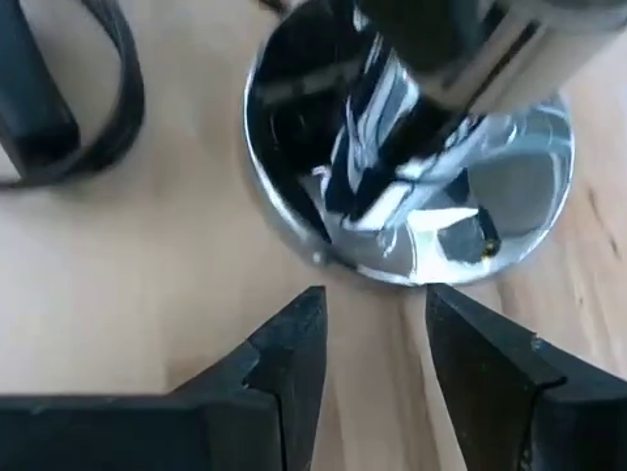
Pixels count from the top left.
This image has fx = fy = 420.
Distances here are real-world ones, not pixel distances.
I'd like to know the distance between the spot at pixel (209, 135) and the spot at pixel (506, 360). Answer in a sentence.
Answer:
The distance of the spot at pixel (209, 135) from the spot at pixel (506, 360) is about 10.5 cm.
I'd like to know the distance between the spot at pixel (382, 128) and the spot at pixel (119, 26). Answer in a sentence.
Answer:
The distance of the spot at pixel (382, 128) from the spot at pixel (119, 26) is about 9.4 cm.
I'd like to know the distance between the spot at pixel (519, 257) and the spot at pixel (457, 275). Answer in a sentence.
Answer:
The distance of the spot at pixel (519, 257) from the spot at pixel (457, 275) is about 2.1 cm.
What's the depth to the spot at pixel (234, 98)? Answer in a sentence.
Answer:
Along the camera's viewing axis, the spot at pixel (234, 98) is 13.7 cm out.
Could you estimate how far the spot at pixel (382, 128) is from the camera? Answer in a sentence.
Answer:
The spot at pixel (382, 128) has a depth from the camera of 9.6 cm.
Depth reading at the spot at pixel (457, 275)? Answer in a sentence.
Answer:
In camera coordinates, the spot at pixel (457, 275) has a depth of 12.1 cm.
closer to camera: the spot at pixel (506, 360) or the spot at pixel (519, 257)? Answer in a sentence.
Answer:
Depth-wise, of the spot at pixel (506, 360) and the spot at pixel (519, 257), the nearer is the spot at pixel (506, 360).
